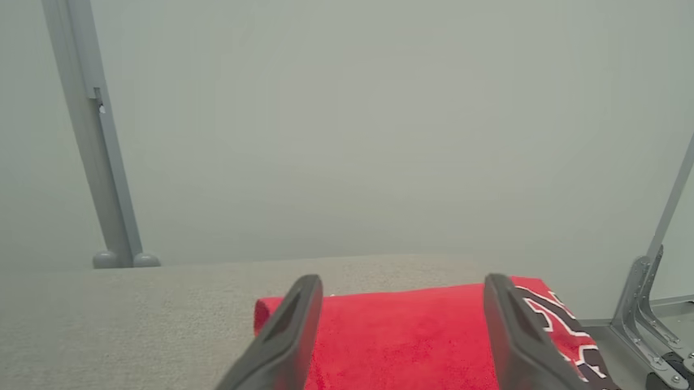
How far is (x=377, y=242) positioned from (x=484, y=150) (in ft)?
0.83

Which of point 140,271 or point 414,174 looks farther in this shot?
point 414,174

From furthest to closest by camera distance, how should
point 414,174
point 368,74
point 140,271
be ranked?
point 414,174
point 368,74
point 140,271

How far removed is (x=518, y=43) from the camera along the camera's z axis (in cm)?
64.2

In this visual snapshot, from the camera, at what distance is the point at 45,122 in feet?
2.12

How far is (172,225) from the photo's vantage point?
2.315ft

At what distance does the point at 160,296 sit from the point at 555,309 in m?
0.33

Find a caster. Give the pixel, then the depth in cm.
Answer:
[663, 387], 66.2 cm

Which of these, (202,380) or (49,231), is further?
(49,231)

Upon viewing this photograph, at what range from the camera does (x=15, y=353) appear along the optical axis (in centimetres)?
28.4

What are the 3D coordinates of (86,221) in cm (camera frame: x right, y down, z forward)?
(-42.7, 4.6, 70.3)

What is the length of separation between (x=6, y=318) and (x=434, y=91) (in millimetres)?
591

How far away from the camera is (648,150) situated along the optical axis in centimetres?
69.8

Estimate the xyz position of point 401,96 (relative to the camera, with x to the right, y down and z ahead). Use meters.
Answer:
(0.086, -0.157, 0.663)

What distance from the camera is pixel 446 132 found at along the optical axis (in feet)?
2.25

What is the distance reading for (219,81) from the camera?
63.8cm

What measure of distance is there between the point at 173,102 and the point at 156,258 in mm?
269

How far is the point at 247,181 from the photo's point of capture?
69.1 centimetres
